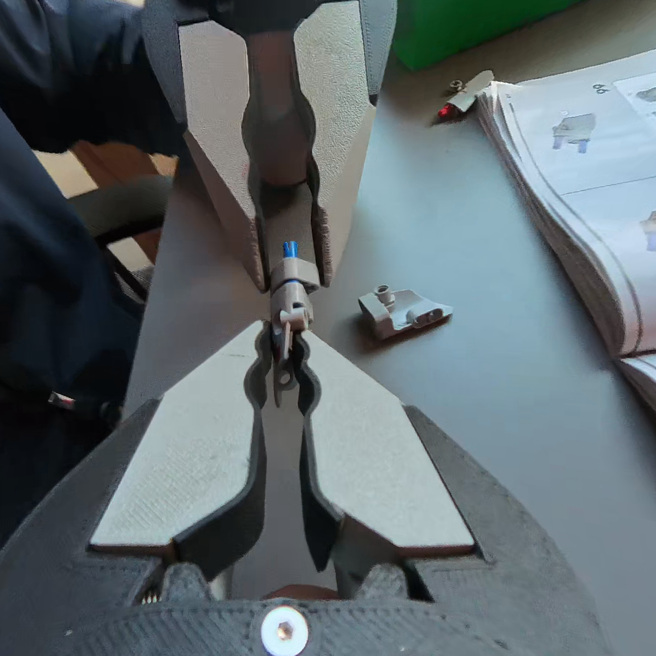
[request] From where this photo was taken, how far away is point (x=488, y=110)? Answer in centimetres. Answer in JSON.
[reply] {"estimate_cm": 26.4}
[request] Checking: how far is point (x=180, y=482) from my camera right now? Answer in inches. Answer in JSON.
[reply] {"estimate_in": 2.7}
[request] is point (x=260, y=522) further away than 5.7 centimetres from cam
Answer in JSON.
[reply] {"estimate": true}
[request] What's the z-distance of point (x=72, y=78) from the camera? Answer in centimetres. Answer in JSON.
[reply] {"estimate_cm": 30.0}
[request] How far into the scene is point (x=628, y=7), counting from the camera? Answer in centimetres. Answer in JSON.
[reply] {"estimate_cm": 31.1}
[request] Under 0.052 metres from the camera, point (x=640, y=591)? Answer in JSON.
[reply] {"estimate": false}
